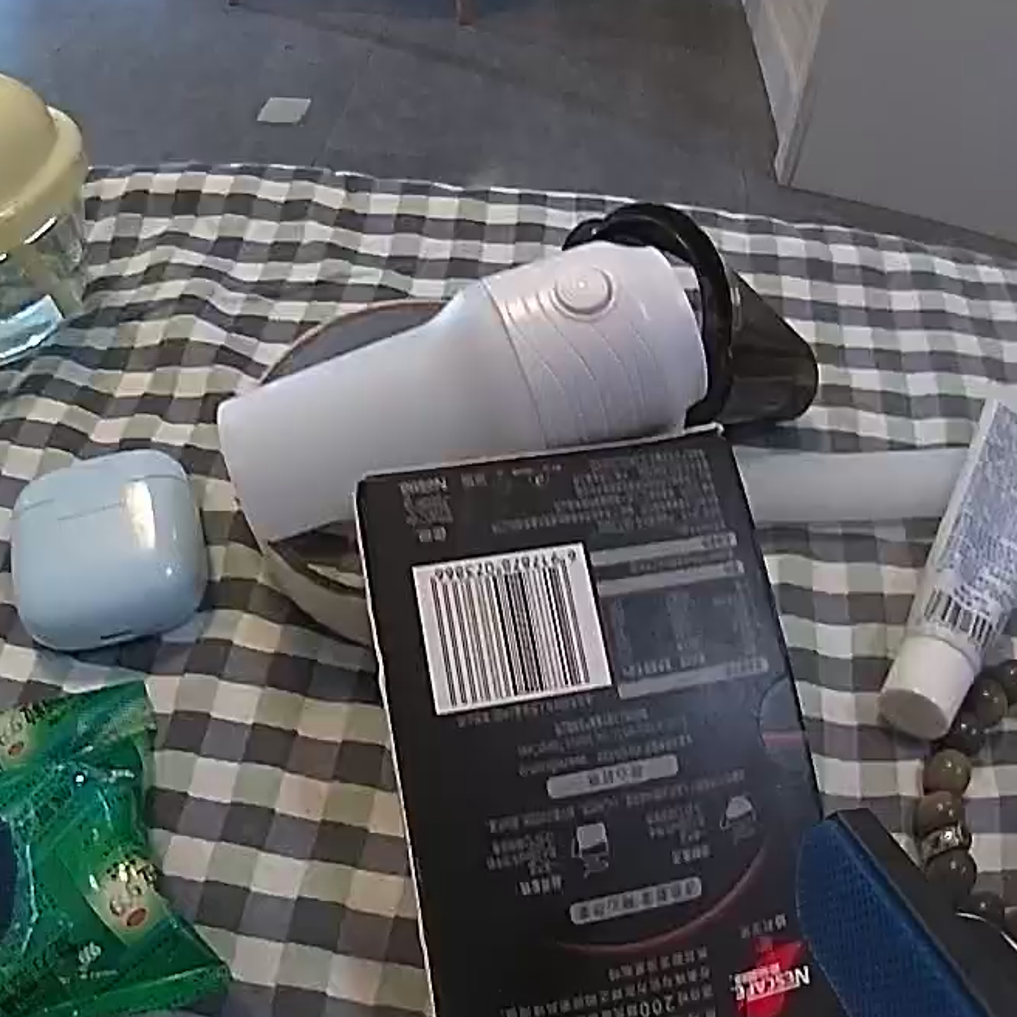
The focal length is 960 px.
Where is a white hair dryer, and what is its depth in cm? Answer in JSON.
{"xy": [575, 345], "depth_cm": 17.7}
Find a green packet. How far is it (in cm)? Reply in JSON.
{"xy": [93, 946], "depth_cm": 16.1}
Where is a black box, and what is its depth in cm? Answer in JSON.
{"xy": [609, 793], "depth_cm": 16.0}
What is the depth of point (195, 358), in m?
0.271
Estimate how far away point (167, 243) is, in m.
0.306
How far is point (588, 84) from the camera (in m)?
1.373
